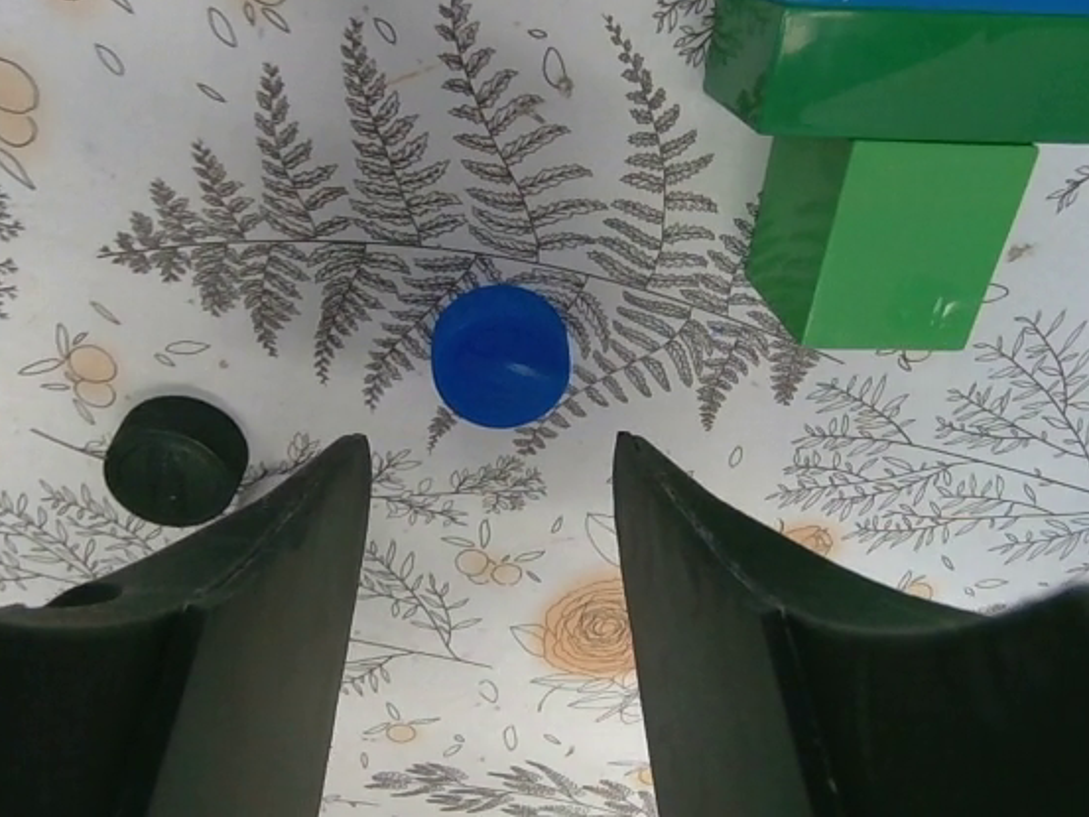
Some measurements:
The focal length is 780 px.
- Is the measured width of the blue cap at <501, 339> below 0.69 inches?
- No.
- Is the green block at <881, 235> too wide to be grasped by fingers that can open only to 0.7 inches?
- Yes.
- Taking the blue cap at <501, 339> as the reference point, is the green block at <881, 235> to the right or to the left in the picture?
- Right.
